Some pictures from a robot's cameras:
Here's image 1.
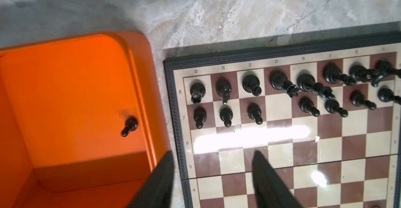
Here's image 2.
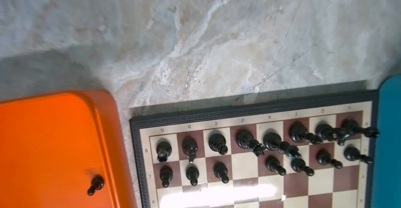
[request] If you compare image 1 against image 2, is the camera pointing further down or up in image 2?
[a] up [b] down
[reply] [a] up
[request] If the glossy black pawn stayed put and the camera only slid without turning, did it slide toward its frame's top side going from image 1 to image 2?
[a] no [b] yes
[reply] [b] yes
